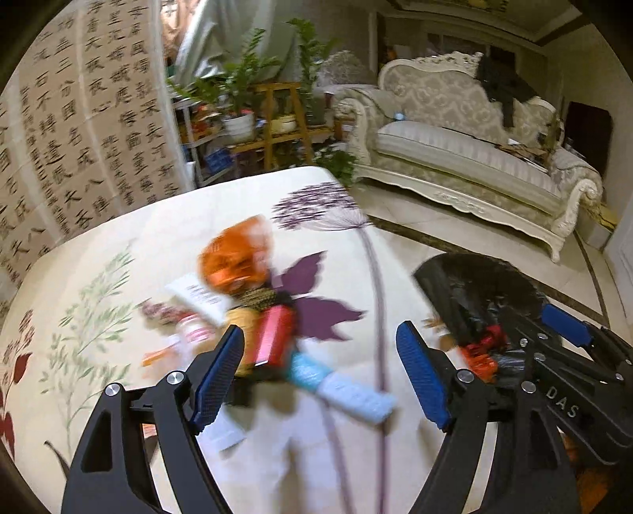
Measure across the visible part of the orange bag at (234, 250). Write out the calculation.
Real size ≈ 5.0 cm
Edges: (227, 228), (248, 289)
Size in pixels = sqrt((248 - 227)^2 + (289 - 228)^2) = 65 px
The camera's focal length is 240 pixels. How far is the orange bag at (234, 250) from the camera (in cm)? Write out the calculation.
Depth = focal length * real size / size in pixels = 240 * 5.0 / 65 = 18.5 cm
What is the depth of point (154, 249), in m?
0.264
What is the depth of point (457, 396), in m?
0.063
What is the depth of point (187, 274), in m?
0.218
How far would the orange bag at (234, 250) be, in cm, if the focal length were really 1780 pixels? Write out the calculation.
Depth = focal length * real size / size in pixels = 1780 * 5.0 / 65 = 136.9 cm
